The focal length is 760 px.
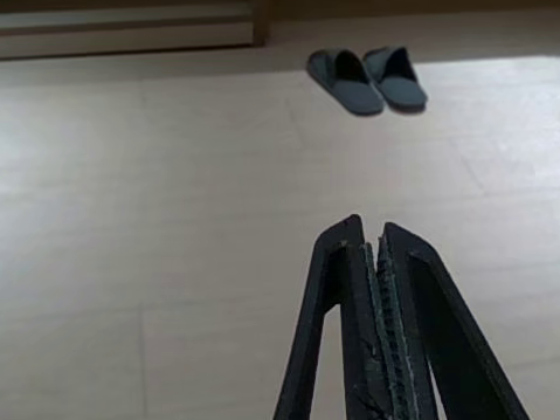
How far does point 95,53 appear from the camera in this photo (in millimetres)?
1715

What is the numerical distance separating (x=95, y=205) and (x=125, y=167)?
115mm

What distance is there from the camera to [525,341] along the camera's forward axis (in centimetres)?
101.5

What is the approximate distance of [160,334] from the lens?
1020mm

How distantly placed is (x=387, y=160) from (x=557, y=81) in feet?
1.740

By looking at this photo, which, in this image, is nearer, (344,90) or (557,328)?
(557,328)

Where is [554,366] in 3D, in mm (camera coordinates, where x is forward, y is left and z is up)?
(974, -366, -208)

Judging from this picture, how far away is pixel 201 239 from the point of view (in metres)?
1.190

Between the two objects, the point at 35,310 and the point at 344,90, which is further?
the point at 344,90

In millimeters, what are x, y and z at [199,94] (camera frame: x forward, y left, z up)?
(1577, 164, 236)

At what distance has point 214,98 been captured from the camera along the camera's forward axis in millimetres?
1568

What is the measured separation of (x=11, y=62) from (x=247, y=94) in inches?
20.74

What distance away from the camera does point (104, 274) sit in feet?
3.669

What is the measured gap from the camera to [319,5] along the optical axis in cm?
197.0

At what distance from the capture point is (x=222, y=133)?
4.774 ft

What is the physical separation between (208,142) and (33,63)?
507mm

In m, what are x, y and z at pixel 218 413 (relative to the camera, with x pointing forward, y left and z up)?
(0.911, 0.076, -0.248)

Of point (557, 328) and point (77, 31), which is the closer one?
point (557, 328)

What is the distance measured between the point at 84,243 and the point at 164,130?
0.359m

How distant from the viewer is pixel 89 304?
1.066 m

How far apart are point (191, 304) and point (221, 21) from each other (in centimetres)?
86.3
